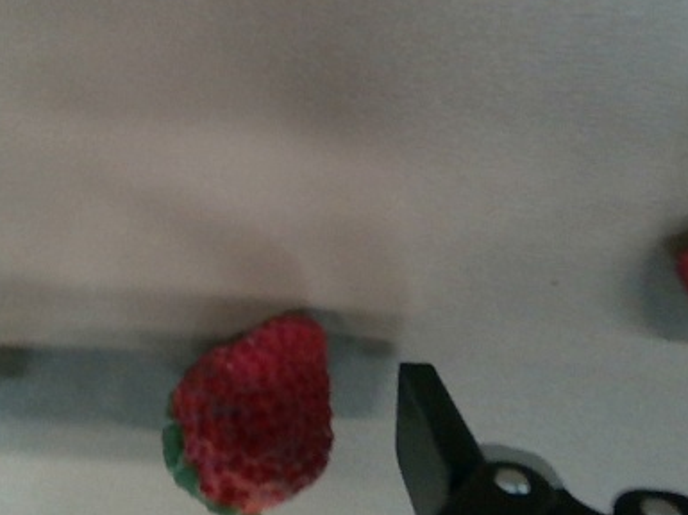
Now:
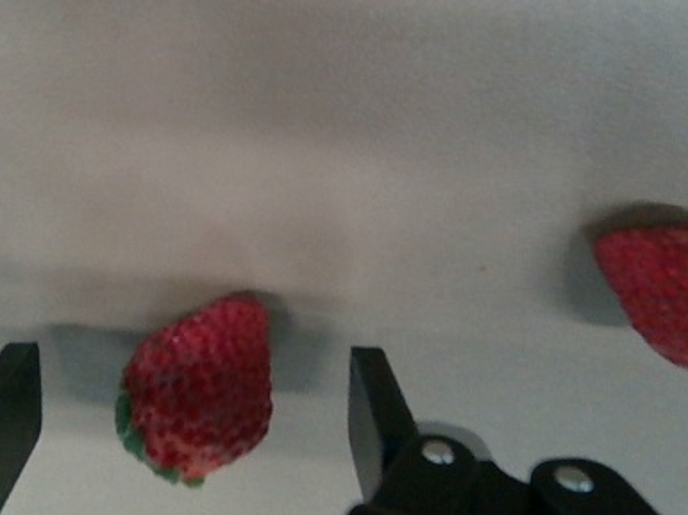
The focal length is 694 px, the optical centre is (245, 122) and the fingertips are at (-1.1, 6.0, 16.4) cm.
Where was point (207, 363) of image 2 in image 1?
[266, 392]
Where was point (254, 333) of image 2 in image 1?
[314, 357]
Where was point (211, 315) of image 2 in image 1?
[267, 338]
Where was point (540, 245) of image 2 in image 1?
[617, 259]
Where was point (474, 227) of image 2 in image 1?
[547, 240]
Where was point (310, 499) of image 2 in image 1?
out of view
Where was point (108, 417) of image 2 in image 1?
[147, 445]
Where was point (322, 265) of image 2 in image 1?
[382, 281]
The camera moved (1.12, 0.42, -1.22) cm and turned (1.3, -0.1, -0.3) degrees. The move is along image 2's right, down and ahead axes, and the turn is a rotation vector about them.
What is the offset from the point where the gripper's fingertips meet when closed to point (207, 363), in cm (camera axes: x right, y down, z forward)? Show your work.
Match in image 1: (266, 392)
Lens distortion: small
Without the rotation = (266, 392) rotated by (-1.3, 0.1, 0.3) degrees = (266, 410)
Disparity in x = 266 - 207 = 59 px
Pixels from centre = 266 - 245 = 21 px
Depth = (focal length * move right - pixels from centre * move ahead) / disparity = (694 * 1.12 - 21 * (-1.22)) / 59 = (777.28 - (-25.62)) / 59 = 802.9 / 59 = 13.6 cm
Right of the camera = (x - centre x) * depth / focal length = (207 - 245) * 13.6 / 694 = -0.7 cm
Down from the camera = (y - centre y) * depth / focal length = (363 - 122) * 13.6 / 694 = 4.7 cm
From the fingertips = (right, down, depth) - fingertips = (-0.7, 4.7, 13.6) - (-1.1, 6.0, 16.4) = (0.4, -1.3, -2.8) cm
Between the fingers? maybe
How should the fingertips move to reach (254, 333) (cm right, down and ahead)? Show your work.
Match in image 1: (314, 357)
Lens distortion: small
Without the rotation = (314, 357) rotated by (-1.3, 0.1, 0.3) degrees = (314, 375)
Disparity in x = 314 - 254 = 60 px
Pixels from centre = 314 - 245 = 69 px
Depth = (focal length * move right - pixels from centre * move ahead) / disparity = (694 * 1.12 - 69 * (-1.22)) / 60 = (777.28 - (-84.18)) / 60 = 861.46 / 60 = 14.4 cm
Right of the camera = (x - centre x) * depth / focal length = (254 - 245) * 14.4 / 694 = 0.2 cm
Down from the camera = (y - centre y) * depth / focal length = (333 - 122) * 14.4 / 694 = 4.4 cm
From the fingertips = (right, down, depth) - fingertips = (0.2, 4.4, 14.4) - (-1.1, 6.0, 16.4) = (1.3, -1.6, -2.0) cm
Between the fingers? no
